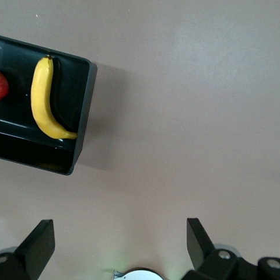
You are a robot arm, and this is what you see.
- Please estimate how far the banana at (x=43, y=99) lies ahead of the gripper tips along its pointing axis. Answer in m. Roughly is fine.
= 0.35
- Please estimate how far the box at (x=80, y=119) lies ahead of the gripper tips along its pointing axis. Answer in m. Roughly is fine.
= 0.28
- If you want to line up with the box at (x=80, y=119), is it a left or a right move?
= left
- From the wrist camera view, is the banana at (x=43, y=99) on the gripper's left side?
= Yes
